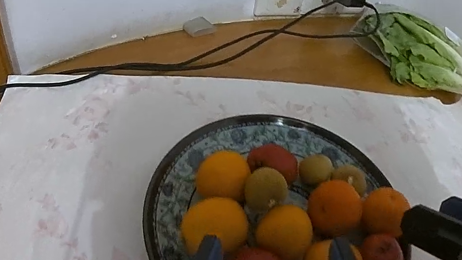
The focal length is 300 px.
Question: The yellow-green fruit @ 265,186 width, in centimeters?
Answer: Approx. 2.5 cm.

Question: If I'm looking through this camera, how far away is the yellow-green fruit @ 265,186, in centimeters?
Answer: Approx. 16.8 cm.

